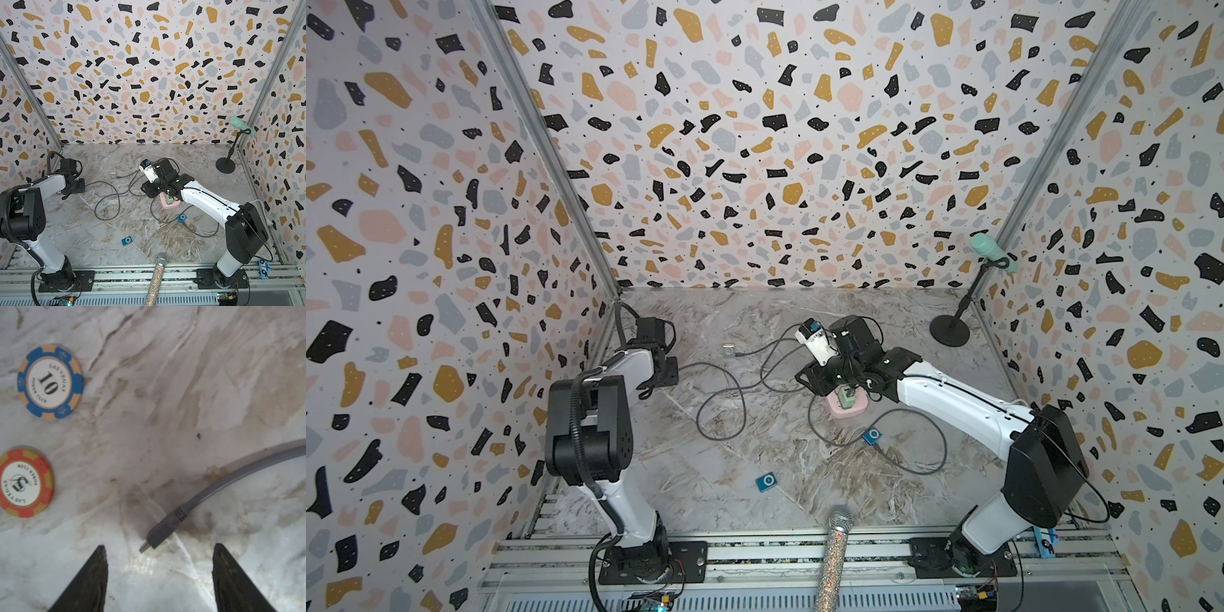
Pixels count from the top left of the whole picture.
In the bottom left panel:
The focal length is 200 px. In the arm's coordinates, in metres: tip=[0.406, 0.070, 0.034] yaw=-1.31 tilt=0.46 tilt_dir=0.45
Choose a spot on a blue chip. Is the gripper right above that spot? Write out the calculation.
Blue chip: pixel (50, 382)
Where the gripper would land: (161, 539)
Error right in the image ≈ -0.066 m
Error up in the image ≈ 0.085 m
Image right, in the arm's axes = (cos(yaw), sin(yaw)) = (cos(-1.31), sin(-1.31)) = (0.258, -0.966)
Image up, in the arm's axes = (-sin(yaw), cos(yaw)) = (0.966, 0.258)
Move = error right × image right + error up × image up = -0.066 × (0.258, -0.966) + 0.085 × (0.966, 0.258) = (0.065, 0.086) m
New position = tip + move = (0.406, 0.070) + (0.065, 0.086) = (0.471, 0.156) m
Distance to move = √(0.065² + 0.086²) = 0.108 m
Lined up (within 0.02 m)? 0.108 ≥ 0.02, so no
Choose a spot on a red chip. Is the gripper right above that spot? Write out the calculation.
Red chip: pixel (22, 483)
Where the gripper would land: (161, 539)
Error right in the image ≈ -0.087 m
Error up in the image ≈ 0.027 m
Image right, in the arm's axes = (cos(yaw), sin(yaw)) = (cos(-1.31), sin(-1.31)) = (0.258, -0.966)
Image up, in the arm's axes = (-sin(yaw), cos(yaw)) = (0.966, 0.258)
Move = error right × image right + error up × image up = -0.087 × (0.258, -0.966) + 0.027 × (0.966, 0.258) = (0.004, 0.091) m
New position = tip + move = (0.406, 0.070) + (0.004, 0.091) = (0.410, 0.161) m
Distance to move = √(0.004² + 0.091²) = 0.091 m
Lined up (within 0.02 m)? 0.091 ≥ 0.02, so no
